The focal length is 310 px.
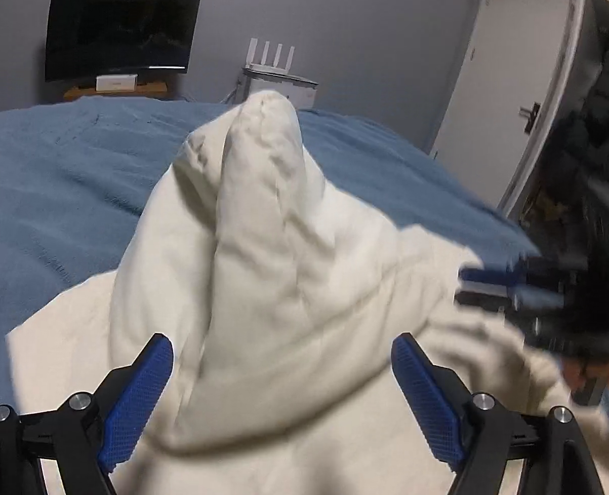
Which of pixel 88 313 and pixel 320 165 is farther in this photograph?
pixel 320 165

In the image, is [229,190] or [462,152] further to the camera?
[462,152]

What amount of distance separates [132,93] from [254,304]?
1294 mm

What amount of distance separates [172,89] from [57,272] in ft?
4.702

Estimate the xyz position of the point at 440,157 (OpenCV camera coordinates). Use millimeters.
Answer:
(1145, -757, 2383)

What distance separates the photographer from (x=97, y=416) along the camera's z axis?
6.2cm

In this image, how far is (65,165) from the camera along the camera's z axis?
349 millimetres

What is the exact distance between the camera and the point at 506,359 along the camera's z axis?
10.49 inches

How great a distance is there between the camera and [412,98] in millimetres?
2039

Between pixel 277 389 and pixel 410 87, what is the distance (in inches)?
91.90

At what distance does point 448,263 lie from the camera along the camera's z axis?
38.9 centimetres

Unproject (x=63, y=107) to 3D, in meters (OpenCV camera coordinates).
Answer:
(-0.570, -0.347, 0.527)

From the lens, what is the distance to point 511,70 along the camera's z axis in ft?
5.355

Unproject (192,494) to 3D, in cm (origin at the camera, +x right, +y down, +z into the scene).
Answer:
(-6.2, 14.1, 12.8)

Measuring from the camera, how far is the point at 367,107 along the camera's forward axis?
6.271ft

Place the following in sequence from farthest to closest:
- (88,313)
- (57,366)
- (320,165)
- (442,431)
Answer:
(320,165)
(88,313)
(57,366)
(442,431)

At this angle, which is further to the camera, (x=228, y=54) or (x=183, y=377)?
(x=228, y=54)

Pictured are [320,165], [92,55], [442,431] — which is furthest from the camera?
[92,55]

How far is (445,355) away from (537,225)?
5.028ft

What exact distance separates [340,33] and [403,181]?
1433 mm

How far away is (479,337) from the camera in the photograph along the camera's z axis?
28.2 cm

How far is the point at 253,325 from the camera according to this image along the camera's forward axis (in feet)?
0.498

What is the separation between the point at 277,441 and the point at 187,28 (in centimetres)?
156.0
